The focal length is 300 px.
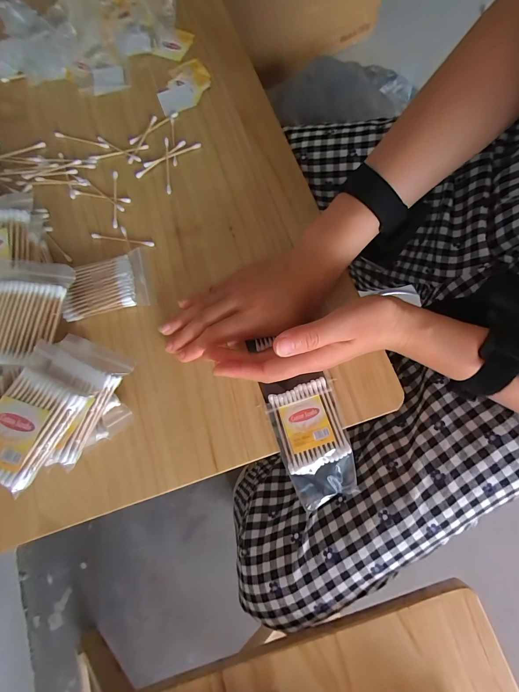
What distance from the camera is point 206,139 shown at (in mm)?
371

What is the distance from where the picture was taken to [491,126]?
0.226m

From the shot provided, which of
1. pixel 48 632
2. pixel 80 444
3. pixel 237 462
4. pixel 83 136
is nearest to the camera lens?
pixel 80 444

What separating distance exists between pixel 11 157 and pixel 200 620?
0.942 metres

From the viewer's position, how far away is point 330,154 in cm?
35.4

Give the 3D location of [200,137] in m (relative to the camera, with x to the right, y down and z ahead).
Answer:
(-0.073, -0.259, 0.370)

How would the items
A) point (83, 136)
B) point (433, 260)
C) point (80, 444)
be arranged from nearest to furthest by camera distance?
1. point (80, 444)
2. point (433, 260)
3. point (83, 136)

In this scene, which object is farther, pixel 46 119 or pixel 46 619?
pixel 46 619

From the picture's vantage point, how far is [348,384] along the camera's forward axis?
0.917ft

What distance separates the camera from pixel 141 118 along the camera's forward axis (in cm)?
38.4

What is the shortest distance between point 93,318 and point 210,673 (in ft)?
1.075

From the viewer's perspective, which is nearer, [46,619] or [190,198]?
[190,198]

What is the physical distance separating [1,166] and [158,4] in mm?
300

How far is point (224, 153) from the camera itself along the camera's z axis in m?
0.365

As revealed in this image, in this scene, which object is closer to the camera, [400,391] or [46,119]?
[400,391]

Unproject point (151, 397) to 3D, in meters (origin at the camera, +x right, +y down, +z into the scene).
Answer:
(-0.103, 0.049, 0.284)

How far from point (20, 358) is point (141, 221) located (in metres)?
0.190

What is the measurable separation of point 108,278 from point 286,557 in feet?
1.025

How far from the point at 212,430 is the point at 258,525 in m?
0.105

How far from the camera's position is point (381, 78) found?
2.884 ft

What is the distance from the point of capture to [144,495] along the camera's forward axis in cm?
26.4

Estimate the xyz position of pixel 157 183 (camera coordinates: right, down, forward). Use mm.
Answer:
(-121, -194, 355)

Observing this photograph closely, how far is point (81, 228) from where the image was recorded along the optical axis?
342mm
